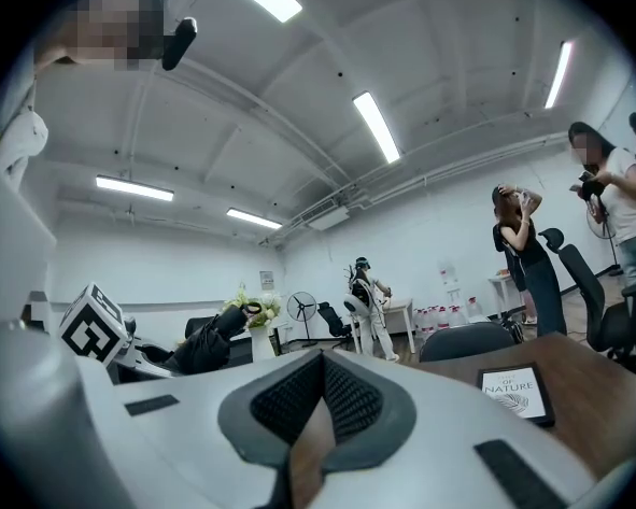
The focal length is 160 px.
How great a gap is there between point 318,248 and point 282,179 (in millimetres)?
1890

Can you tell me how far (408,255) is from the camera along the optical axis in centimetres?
280.1

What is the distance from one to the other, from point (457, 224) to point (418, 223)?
0.73m

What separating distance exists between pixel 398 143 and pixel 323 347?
4340mm

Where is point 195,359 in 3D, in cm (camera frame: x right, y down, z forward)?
(-18.7, 15.3, 18.2)

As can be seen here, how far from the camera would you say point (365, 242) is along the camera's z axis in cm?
339.3

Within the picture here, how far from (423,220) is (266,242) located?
374.3cm

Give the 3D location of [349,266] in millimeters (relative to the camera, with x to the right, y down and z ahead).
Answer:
(691, 261, 3537)

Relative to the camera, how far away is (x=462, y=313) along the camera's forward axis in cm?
170.0

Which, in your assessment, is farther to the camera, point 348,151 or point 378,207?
point 378,207

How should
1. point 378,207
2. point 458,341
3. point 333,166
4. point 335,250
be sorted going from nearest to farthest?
point 458,341 → point 333,166 → point 378,207 → point 335,250

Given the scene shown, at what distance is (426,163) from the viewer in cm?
267.1

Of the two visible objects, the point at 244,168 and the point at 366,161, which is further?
the point at 366,161

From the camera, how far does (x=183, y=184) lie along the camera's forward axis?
2.09 meters

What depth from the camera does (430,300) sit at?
2414 mm

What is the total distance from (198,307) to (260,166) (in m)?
2.94

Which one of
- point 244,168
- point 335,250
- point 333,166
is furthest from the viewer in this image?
point 335,250

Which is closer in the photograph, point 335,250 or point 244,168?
point 244,168

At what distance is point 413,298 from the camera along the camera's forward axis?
2604 mm

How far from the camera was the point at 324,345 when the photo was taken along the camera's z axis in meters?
3.22

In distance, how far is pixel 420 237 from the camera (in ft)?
8.87

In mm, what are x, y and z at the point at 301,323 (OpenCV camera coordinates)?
(-432, 1784, 3982)

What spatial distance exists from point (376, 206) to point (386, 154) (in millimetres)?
1473
